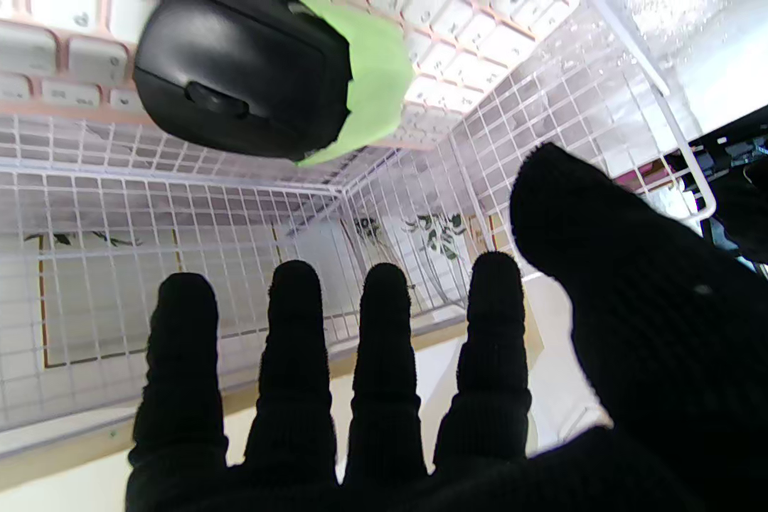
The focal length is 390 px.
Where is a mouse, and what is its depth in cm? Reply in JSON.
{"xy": [244, 75], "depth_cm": 12.2}
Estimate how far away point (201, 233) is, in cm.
41.0
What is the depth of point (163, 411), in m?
0.10
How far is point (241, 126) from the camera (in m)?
0.14
